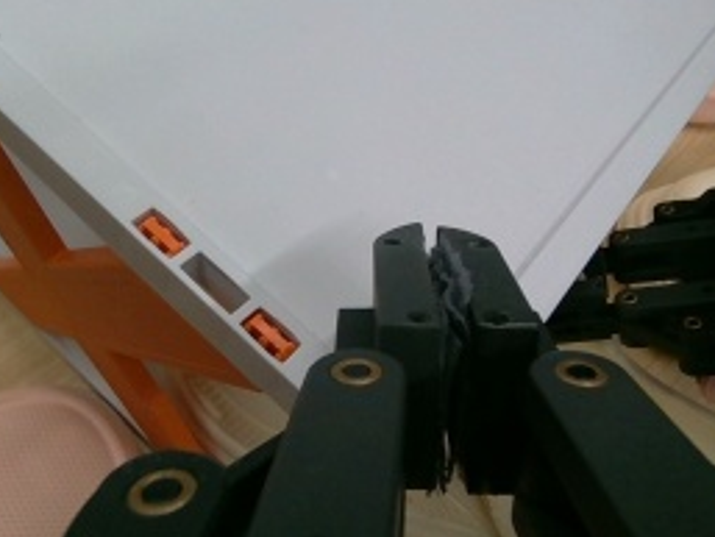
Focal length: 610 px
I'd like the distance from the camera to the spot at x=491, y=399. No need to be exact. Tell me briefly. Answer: Approximately 8 centimetres.
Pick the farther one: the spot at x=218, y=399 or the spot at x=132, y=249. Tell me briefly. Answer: The spot at x=218, y=399, I'd say.
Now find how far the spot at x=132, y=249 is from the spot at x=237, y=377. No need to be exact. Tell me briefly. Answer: Straight line: 3 centimetres.
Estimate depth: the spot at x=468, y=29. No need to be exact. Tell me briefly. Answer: 16 centimetres.
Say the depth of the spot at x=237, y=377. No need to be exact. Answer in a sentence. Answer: It's 12 centimetres away.
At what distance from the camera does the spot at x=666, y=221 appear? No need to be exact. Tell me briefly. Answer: Estimated at 23 centimetres.
